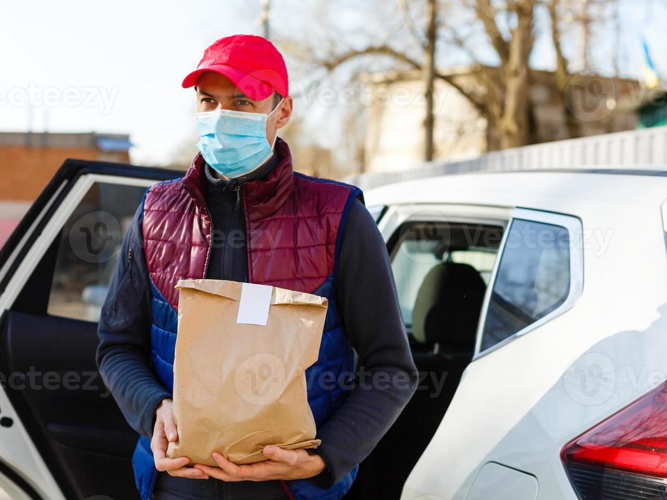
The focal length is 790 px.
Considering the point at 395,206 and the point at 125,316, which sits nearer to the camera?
the point at 125,316

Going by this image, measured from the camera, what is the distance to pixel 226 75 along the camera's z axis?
1.85 metres

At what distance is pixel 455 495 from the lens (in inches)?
76.7

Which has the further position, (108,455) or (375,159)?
(375,159)

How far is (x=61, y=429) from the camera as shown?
9.11ft

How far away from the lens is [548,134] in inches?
1040

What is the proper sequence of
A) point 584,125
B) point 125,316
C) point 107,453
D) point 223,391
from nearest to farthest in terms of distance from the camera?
point 223,391
point 125,316
point 107,453
point 584,125

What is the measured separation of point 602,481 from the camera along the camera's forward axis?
161 cm

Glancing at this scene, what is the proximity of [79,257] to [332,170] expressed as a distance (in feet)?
108

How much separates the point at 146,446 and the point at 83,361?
1024 millimetres

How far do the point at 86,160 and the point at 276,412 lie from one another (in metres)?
1.68

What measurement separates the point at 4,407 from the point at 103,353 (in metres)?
0.97

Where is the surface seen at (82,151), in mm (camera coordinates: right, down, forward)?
(-8561, -3373, 26733)

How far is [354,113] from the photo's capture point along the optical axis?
23640 mm

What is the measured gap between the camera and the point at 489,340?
2186 mm

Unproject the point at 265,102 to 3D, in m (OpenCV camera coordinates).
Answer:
(-0.17, -0.37, 1.99)

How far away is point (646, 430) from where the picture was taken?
1598 mm

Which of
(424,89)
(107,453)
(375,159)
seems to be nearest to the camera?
(107,453)

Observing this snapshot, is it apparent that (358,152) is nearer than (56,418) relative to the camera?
No

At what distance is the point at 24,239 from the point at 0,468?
2.69 ft

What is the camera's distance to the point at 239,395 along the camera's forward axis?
1600mm

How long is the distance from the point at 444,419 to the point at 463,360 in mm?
1008

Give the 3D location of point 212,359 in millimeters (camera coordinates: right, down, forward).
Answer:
(-248, 224, 1614)
